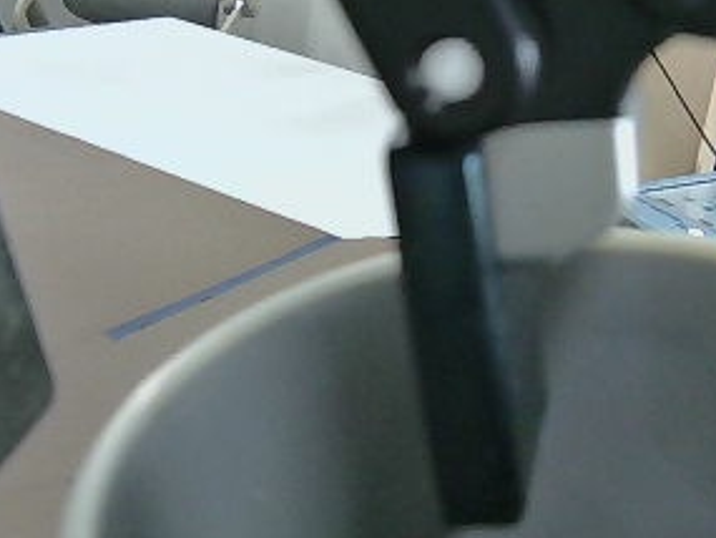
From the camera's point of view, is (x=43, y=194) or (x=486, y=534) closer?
(x=486, y=534)

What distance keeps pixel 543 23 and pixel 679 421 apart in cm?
5.9

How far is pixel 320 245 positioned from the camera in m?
0.726

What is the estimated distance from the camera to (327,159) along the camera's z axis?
120.3 cm

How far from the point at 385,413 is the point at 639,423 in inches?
1.23

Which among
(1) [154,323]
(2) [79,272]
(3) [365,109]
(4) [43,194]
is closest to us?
(1) [154,323]

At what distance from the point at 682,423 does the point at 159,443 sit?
2.42 inches

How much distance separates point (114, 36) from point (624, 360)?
1.487m

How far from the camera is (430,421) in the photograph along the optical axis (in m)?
0.119

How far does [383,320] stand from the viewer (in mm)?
134

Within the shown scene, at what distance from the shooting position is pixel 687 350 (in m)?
0.135

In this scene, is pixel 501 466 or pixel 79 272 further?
pixel 79 272

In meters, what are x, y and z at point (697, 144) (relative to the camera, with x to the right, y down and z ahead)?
(0.361, -0.132, 1.207)

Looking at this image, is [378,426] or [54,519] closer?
[378,426]

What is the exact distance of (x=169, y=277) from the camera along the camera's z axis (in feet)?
2.168

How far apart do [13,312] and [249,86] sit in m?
1.297

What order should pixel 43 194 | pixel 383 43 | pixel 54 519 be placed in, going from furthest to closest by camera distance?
pixel 43 194 > pixel 54 519 > pixel 383 43

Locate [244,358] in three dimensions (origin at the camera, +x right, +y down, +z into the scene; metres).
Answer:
(-0.012, 0.010, 0.127)

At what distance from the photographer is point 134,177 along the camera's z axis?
0.796 meters

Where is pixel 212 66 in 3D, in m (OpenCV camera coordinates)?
(-0.183, -0.256, 1.482)

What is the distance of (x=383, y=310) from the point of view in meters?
0.133

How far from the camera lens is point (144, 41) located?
1.541 meters

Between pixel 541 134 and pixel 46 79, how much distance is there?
1288 millimetres
